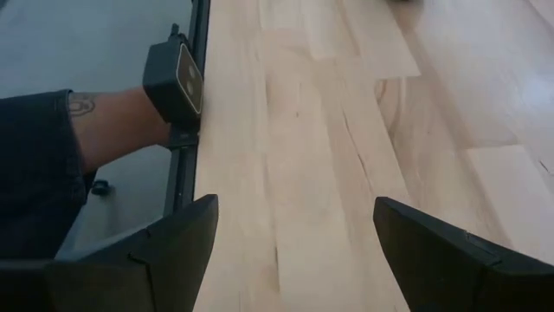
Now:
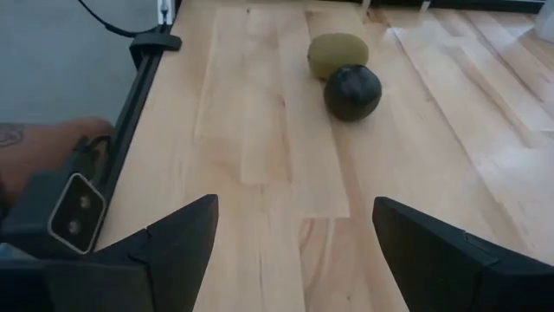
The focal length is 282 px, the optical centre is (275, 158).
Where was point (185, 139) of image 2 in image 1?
[254, 33]
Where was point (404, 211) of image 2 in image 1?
on the gripper
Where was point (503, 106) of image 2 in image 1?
out of view
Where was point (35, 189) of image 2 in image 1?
[158, 54]
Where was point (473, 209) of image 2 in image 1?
[548, 56]
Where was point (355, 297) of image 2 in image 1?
[434, 131]
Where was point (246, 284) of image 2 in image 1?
[335, 129]
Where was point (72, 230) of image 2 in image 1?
[189, 90]
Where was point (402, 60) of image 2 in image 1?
out of view
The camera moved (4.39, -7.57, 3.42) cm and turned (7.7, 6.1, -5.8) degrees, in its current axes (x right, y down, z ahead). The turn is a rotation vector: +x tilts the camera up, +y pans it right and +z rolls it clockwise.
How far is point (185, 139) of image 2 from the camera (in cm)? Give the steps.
Match in image 1: (254, 33)
Lens distortion: small
Corrected for the turn = (254, 33) rotated by (-7.7, -6.1, 5.8) degrees = (236, 72)
Disparity in y = 72 - 139 = -67 px
Pixels from centre = 72 - 158 = -86 px
Depth = (focal length × move down - pixels from centre × move ahead) / disparity = (282 × (-7.57) - (-86) × 3.42) / (-67) = (-2134.74 - (-294.12)) / (-67) = -1840.62 / (-67) = 27.5 cm
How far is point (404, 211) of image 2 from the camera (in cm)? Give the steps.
Match in image 1: it moves with the camera, so can't triangulate
Depth ≈ 8.8 cm
